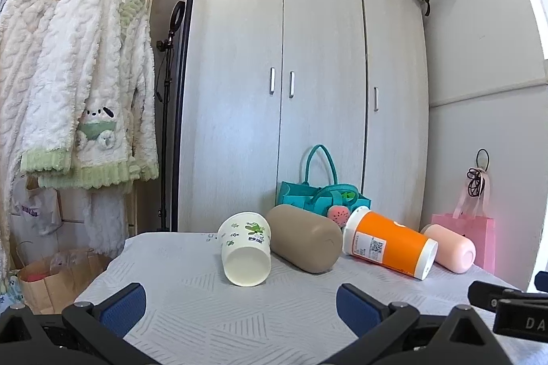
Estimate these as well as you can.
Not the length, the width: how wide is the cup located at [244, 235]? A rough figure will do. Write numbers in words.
Five centimetres
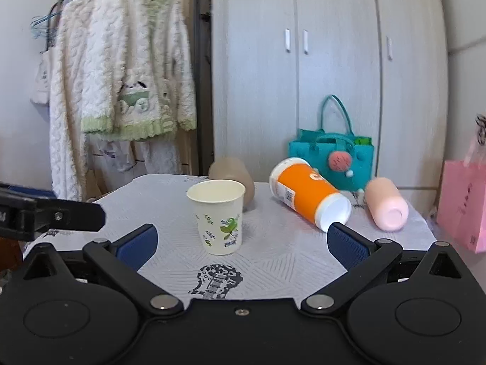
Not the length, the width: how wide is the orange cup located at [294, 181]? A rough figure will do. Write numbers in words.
Seven centimetres
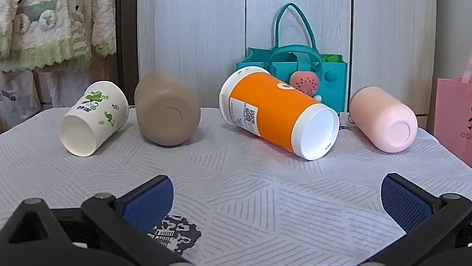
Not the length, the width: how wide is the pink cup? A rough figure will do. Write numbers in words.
Six centimetres
